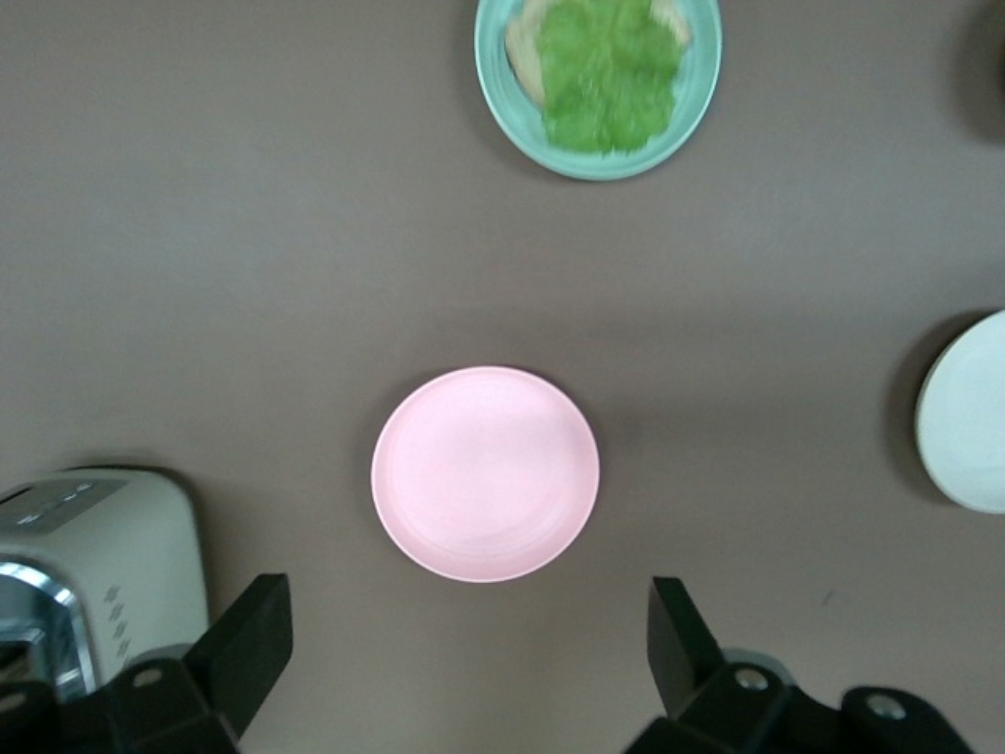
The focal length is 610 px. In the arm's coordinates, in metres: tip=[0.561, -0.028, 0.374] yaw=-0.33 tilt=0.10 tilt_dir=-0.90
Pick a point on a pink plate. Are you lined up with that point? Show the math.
Pink plate: pixel (487, 462)
Where the gripper would land: (459, 394)
Gap right in the image ≈ 0.024 m
Gap up in the image ≈ -0.064 m
Image right, in the arm's axes = (cos(yaw), sin(yaw)) = (cos(-0.33), sin(-0.33)) = (0.946, -0.324)
Image up, in the arm's axes = (-sin(yaw), cos(yaw)) = (0.324, 0.946)
Move = gap right × image right + gap up × image up = 0.024 × (0.946, -0.324) + (-0.064) × (0.324, 0.946) = (0.002, -0.068) m
Goal = tip + move = (0.561, -0.028) + (0.002, -0.068) = (0.563, -0.096) m
Distance to move = √(0.002² + (-0.068)²) = 0.068 m
Lined up (within 0.02 m)? 0.068 ≥ 0.02, so no
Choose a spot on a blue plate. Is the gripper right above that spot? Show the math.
Blue plate: pixel (518, 117)
Where the gripper would land: (459, 394)
Gap right in the image ≈ 0.055 m
Gap up in the image ≈ 0.229 m
Image right, in the arm's axes = (cos(yaw), sin(yaw)) = (cos(-0.33), sin(-0.33)) = (0.946, -0.324)
Image up, in the arm's axes = (-sin(yaw), cos(yaw)) = (0.324, 0.946)
Move = gap right × image right + gap up × image up = 0.055 × (0.946, -0.324) + 0.229 × (0.324, 0.946) = (0.126, 0.199) m
Goal = tip + move = (0.561, -0.028) + (0.126, 0.199) = (0.687, 0.171) m
Distance to move = √(0.126² + 0.199²) = 0.236 m
Lined up (within 0.02 m)? 0.236 ≥ 0.02, so no
